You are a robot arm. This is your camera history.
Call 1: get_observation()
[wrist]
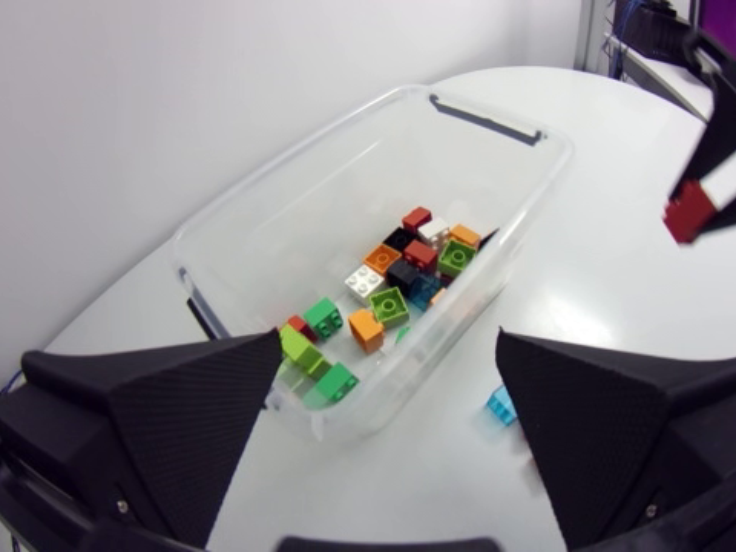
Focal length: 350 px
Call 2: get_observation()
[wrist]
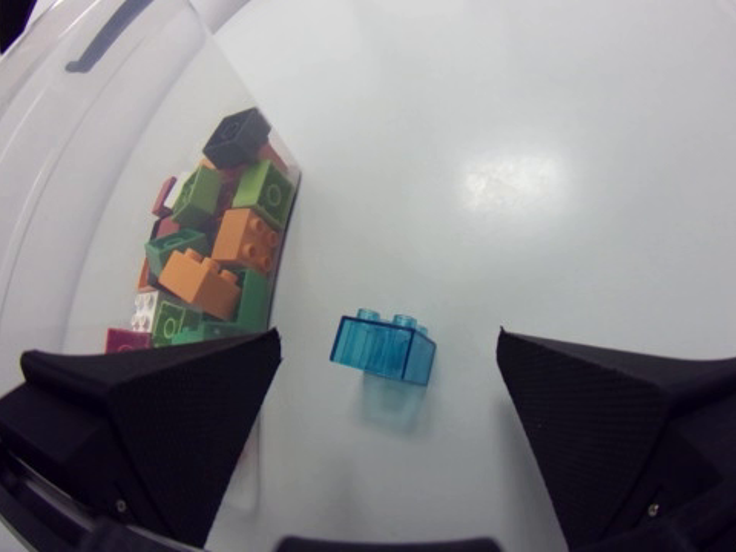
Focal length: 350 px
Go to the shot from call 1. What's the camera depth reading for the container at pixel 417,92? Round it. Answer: 31 centimeters
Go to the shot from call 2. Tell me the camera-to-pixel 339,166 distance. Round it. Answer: 21 centimeters
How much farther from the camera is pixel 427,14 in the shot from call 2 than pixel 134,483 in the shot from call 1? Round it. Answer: 20 centimeters
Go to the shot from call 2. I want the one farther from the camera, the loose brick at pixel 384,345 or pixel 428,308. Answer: pixel 428,308
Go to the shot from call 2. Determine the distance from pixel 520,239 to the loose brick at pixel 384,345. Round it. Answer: 8 centimeters
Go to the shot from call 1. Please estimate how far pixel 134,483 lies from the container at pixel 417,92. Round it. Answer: 35 centimeters
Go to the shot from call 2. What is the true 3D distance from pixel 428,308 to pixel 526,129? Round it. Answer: 11 centimeters
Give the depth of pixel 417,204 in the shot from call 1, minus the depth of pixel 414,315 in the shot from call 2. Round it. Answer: 26 centimeters
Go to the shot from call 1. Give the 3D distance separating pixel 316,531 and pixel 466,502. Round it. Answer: 13 centimeters
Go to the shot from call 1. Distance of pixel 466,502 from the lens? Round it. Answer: 25 centimeters
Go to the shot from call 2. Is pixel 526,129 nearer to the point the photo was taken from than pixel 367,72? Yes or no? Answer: yes
